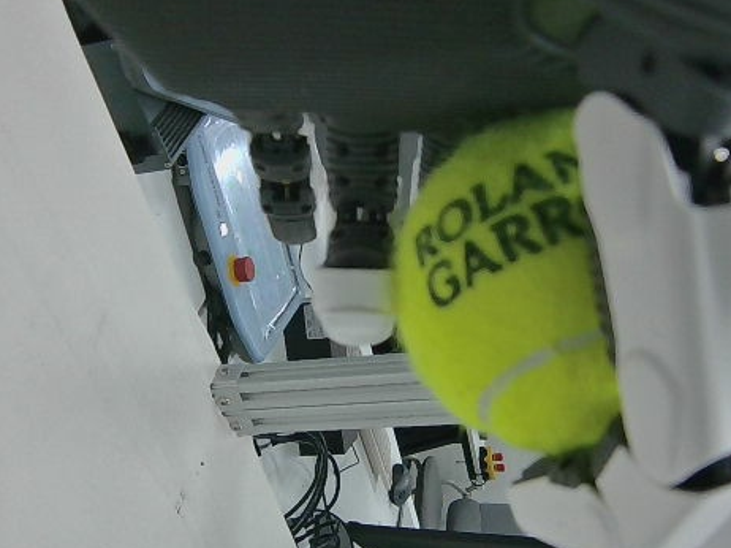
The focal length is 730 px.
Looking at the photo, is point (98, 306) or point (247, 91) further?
point (98, 306)

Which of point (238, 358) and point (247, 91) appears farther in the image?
point (238, 358)

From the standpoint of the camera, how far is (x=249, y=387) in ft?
2.088

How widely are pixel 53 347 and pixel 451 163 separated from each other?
15.71 inches

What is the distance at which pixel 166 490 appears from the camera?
1.848 ft

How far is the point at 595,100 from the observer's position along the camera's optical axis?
0.301 ft

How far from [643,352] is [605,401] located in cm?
2.3

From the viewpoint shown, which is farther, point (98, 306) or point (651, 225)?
point (98, 306)

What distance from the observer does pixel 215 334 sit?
0.829 metres

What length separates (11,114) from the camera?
1.464 ft

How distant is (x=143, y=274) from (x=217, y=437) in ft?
0.576

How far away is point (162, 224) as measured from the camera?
753 mm

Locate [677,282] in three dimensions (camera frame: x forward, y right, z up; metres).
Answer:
(0.091, 0.039, -0.001)

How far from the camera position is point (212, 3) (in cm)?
9.2

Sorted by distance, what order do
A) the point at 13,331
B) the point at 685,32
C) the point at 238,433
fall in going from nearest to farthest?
the point at 685,32
the point at 13,331
the point at 238,433

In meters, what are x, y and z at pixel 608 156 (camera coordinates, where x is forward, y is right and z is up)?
(0.092, 0.030, 0.015)

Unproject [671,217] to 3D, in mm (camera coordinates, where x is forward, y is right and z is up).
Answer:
(89, 37, 7)

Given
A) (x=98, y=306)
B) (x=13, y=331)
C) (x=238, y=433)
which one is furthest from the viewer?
(x=238, y=433)

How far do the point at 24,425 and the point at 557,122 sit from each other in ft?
1.326

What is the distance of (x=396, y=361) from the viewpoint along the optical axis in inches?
24.22

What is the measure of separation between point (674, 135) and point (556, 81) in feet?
0.071

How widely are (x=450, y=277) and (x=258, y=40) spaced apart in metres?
0.053

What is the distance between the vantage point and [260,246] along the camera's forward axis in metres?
0.912
